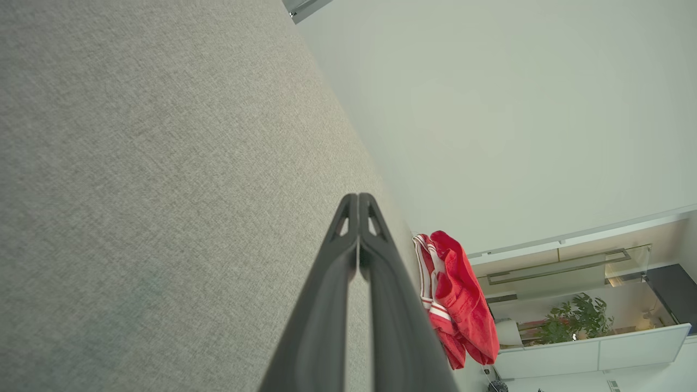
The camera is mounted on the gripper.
Q: Is the camera closer to the spot at pixel <66, 286> than to the pale wall at pixel <518, 109>?
(1) Yes
(2) No
A: (1)
Q: The spot at pixel <93, 361>: less than 7.2 cm from camera?
(1) No
(2) Yes
A: (1)
Q: How much distance separates the camera from the spot at pixel <135, 140>?
(1) 14 cm
(2) 36 cm
(3) 22 cm
A: (1)
Q: Could you check if the spot at pixel <239, 336> is closer to the camera than 7.4 cm?
(1) No
(2) Yes
A: (1)
